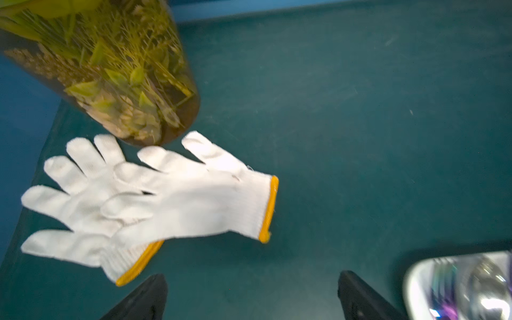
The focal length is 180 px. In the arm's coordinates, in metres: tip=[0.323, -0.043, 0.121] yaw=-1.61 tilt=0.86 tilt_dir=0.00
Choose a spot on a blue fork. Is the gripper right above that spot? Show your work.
Blue fork: at (443, 306)
Spot straight below the gripper: (259, 256)
Error right in the image ≈ 0.172 m
Error up in the image ≈ -0.038 m
Image right, in the arm's axes = (cos(yaw), sin(yaw)) = (cos(-1.61), sin(-1.61)) = (-0.039, -0.999)
Image up, in the arm's axes = (-sin(yaw), cos(yaw)) = (0.999, -0.039)
Move = error right × image right + error up × image up = 0.172 × (-0.039, -0.999) + (-0.038) × (0.999, -0.039) = (-0.045, -0.170) m
New position = tip + move = (0.323, -0.043) + (-0.045, -0.170) = (0.278, -0.213) m
Length of the move = √((-0.045)² + (-0.170)²) = 0.176 m
Lined up (within 0.02 m)? 0.176 ≥ 0.02, so no
